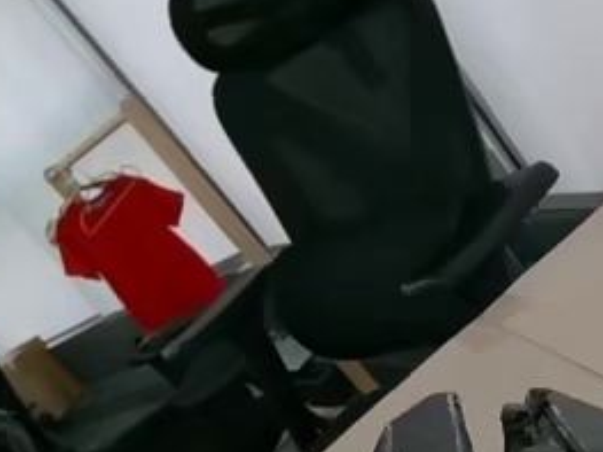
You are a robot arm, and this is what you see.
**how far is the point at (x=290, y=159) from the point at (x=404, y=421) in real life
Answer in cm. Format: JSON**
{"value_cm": 117}

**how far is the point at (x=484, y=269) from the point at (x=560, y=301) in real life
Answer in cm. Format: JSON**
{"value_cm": 33}

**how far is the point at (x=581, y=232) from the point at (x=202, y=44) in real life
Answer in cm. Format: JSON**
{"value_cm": 66}

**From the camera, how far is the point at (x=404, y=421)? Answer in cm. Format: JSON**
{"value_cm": 8}

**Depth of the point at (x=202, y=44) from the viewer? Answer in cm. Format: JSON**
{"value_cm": 122}

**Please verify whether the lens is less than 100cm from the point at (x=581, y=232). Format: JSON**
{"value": true}

